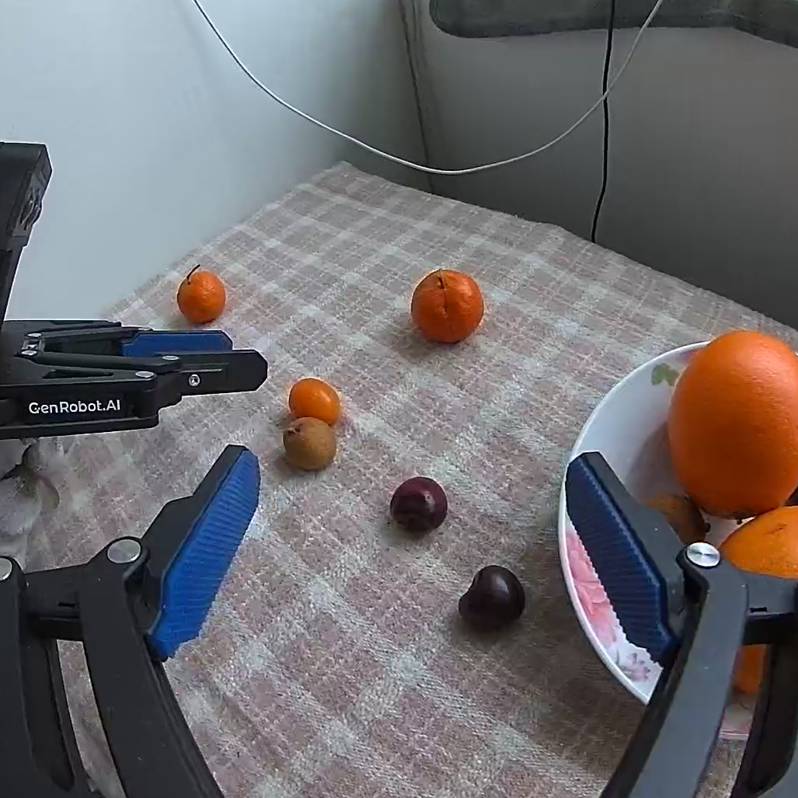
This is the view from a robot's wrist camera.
Before the grasp: does the small orange fruit at pixel (449,307) fit within a 9 cm grip aperture? (Y/N) Y
Distance from camera: which is greater, the brown fruit at pixel (307,437) or the white flowered plate? Tell me briefly. Looks like the brown fruit.
Distance of the small orange fruit at pixel (449,307) from the lens? Tell me briefly. Estimated at 25.8 cm.
